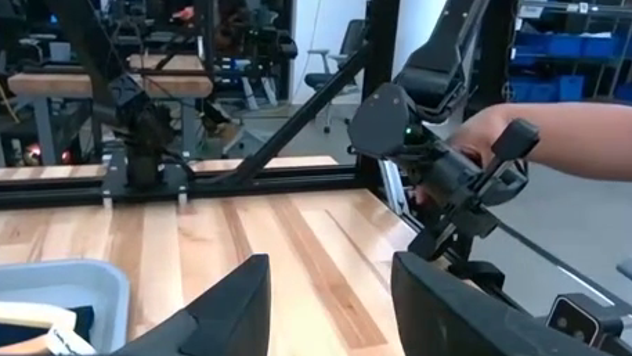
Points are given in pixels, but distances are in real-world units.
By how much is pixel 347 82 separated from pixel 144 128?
0.309 metres

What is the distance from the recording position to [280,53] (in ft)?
6.283

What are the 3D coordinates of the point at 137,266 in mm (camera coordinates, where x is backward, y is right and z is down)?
(-499, -204, 101)

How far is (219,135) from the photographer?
127.99 inches

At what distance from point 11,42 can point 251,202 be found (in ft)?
11.954

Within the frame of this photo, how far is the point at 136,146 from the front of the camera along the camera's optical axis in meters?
0.640

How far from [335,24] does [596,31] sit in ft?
8.864

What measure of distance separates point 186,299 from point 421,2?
0.513 metres

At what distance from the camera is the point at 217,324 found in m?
0.068

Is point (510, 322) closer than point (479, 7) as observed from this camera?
Yes

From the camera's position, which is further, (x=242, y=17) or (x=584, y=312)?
(x=242, y=17)

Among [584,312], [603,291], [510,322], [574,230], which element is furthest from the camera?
[574,230]

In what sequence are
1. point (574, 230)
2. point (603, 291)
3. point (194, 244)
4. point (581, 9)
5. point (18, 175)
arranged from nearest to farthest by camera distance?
point (194, 244) < point (18, 175) < point (603, 291) < point (574, 230) < point (581, 9)

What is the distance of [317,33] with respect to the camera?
168.60 inches

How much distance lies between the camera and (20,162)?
2.380 metres

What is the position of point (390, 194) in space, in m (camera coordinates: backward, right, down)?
(-0.708, 0.116, 0.026)

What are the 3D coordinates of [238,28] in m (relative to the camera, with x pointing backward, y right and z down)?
(-2.188, -0.379, -0.725)

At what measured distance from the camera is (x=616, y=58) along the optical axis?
4.744 m

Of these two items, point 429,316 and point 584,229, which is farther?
point 584,229

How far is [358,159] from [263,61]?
1388mm

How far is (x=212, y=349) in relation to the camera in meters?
0.060

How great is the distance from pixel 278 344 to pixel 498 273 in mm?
275

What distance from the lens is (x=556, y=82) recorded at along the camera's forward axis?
16.387 feet
